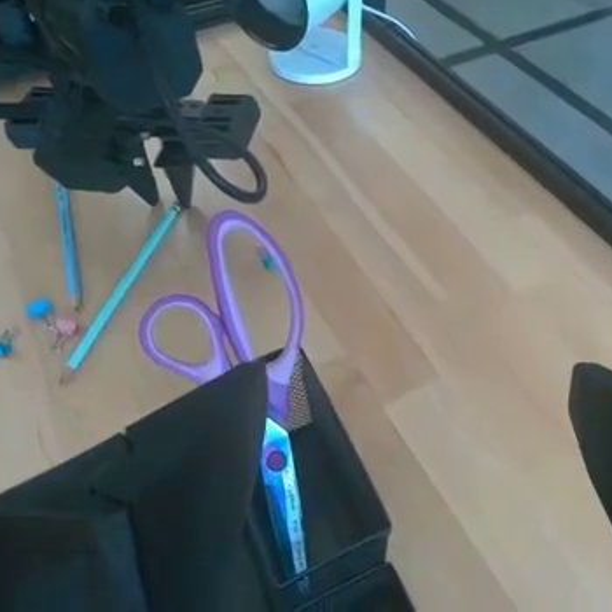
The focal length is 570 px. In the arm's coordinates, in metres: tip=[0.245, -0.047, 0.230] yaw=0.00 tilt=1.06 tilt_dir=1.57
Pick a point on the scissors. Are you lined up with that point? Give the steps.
Scissors: at (224, 324)
Spot straight below the gripper: below the picture
Error right in the picture: about -0.083 m
Error up in the picture: about 0.103 m
Picture right, in the arm's axes = (cos(yaw), sin(yaw)) = (cos(0.00), sin(0.00)) = (1.000, 0.000)
Picture up, in the arm's axes = (-sin(yaw), cos(yaw)) = (0.000, 1.000)
Move = error right * picture right + error up * picture up = -0.083 * (1.000, 0.000) + 0.103 * (0.000, 1.000) = (-0.083, 0.103) m
Goal = tip + move = (0.245, -0.047) + (-0.083, 0.103) = (0.162, 0.056) m
Length of the move = sqrt((-0.083)^2 + 0.103^2) = 0.132 m
Lined up (within 0.02 m)? 0.132 >= 0.02, so no
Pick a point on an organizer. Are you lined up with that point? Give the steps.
Organizer: at (348, 525)
Spot straight below the gripper: below the picture
Error right in the picture: about -0.026 m
Error up in the picture: about 0.032 m
Picture right, in the arm's axes = (cos(yaw), sin(yaw)) = (cos(0.00), sin(0.00)) = (1.000, 0.000)
Picture up, in the arm's axes = (-sin(yaw), cos(yaw)) = (0.000, 1.000)
Move = error right * picture right + error up * picture up = -0.026 * (1.000, 0.000) + 0.032 * (0.000, 1.000) = (-0.026, 0.032) m
Goal = tip + move = (0.245, -0.047) + (-0.026, 0.032) = (0.219, -0.015) m
Length of the move = sqrt((-0.026)^2 + 0.032^2) = 0.041 m
Lined up (within 0.02 m)? 0.041 >= 0.02, so no
